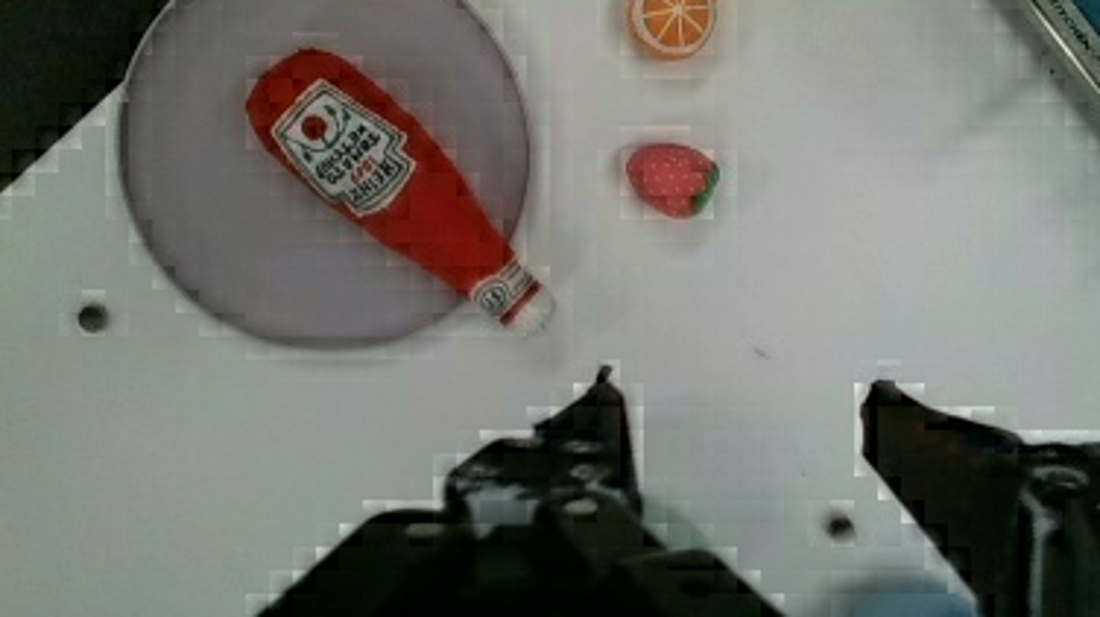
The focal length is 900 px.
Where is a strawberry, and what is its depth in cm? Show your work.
Pixel: (668, 179)
Edges: (628, 156), (707, 195)
Apparent span = √((707 - 628)² + (195 - 156)²) = 88 px
Actual span ≈ 5.3 cm
Depth = focal length · actual span / apparent span = 900 · 5.3 / 88 = 54.2 cm
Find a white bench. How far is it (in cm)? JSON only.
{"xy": [846, 252], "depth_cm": 55.2}
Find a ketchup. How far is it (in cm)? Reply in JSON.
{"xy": [387, 185], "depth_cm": 48.8}
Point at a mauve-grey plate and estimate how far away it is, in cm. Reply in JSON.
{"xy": [206, 235], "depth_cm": 52.9}
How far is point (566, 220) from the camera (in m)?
0.551
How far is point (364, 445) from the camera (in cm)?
55.4
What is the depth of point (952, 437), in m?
0.148
